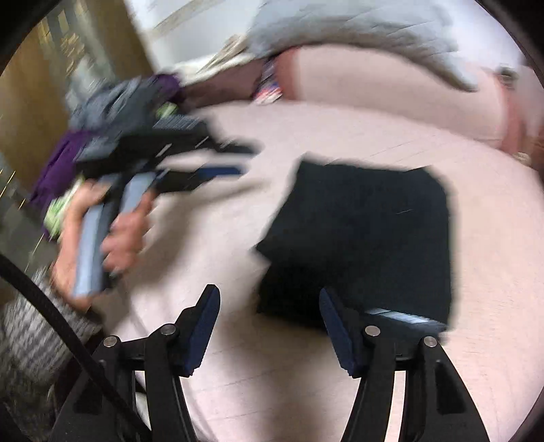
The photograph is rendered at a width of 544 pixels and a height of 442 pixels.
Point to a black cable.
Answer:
(51,306)

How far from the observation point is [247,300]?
0.194 m

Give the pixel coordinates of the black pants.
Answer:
(367, 231)

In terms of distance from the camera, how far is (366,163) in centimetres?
27.6

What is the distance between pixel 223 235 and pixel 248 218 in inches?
1.48

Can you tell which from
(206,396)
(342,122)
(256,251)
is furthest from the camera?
(342,122)

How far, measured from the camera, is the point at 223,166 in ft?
0.778

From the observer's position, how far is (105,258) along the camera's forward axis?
0.419 feet

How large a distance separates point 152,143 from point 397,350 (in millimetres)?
216

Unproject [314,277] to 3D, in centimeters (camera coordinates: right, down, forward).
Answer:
(4.0, 4.0, 18.1)

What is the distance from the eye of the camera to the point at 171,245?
262 millimetres

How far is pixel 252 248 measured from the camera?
0.232m

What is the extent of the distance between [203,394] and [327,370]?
11.2cm

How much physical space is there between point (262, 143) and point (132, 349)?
378 millimetres

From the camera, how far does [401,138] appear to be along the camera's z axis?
0.987 feet

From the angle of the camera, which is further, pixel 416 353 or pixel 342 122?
pixel 342 122

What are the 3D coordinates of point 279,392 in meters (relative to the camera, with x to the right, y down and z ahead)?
(0.008, 0.130, 0.133)

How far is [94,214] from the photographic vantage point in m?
0.127

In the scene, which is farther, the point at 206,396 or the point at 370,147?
the point at 370,147
